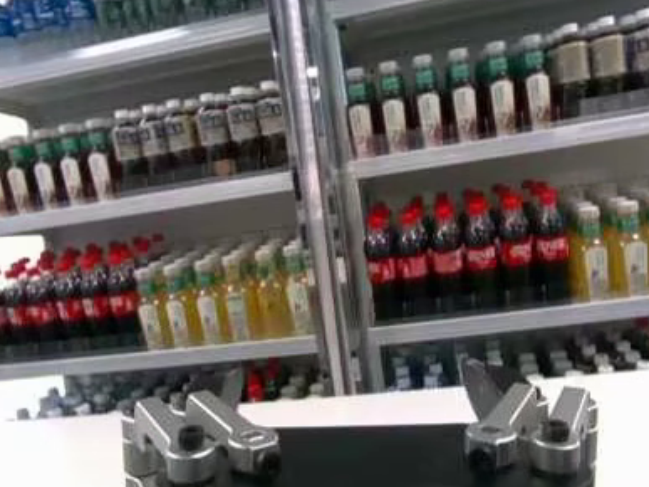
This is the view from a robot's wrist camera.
From the viewpoint of this photo, the spot at (91, 413) is 1.39 m away.
The distance from the camera to the spot at (391, 383) is 1.33 m.
Between the spot at (502, 32) and the spot at (91, 413), the distance is 1.39 m.
